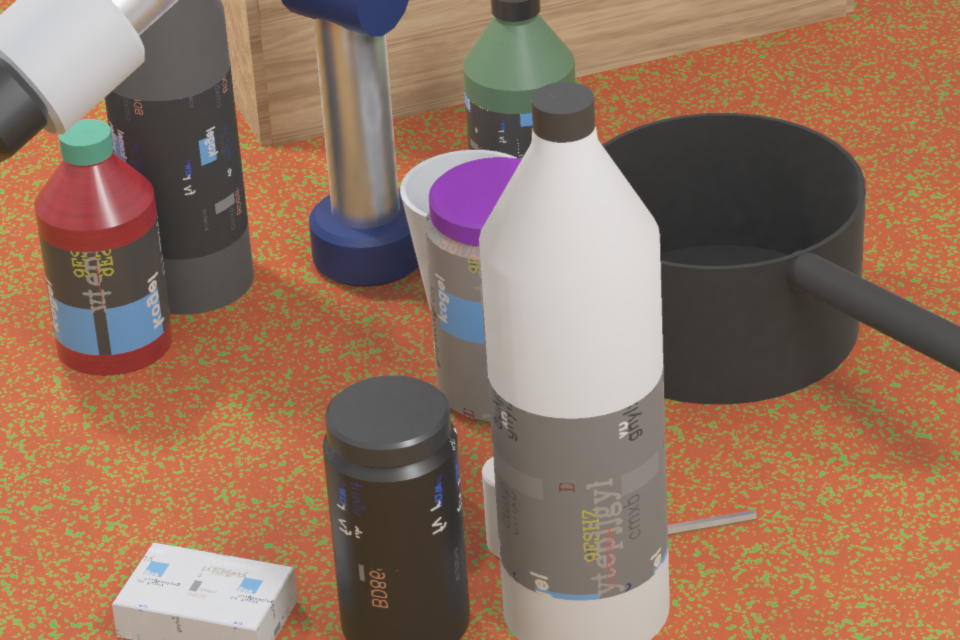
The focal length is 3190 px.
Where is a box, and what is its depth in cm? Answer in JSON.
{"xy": [203, 597], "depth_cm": 167.5}
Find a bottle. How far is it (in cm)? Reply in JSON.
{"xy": [576, 387], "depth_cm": 155.5}
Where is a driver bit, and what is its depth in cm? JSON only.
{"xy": [712, 522], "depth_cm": 173.5}
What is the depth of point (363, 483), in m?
1.589
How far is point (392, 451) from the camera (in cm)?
157.8
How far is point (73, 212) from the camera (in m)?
1.833
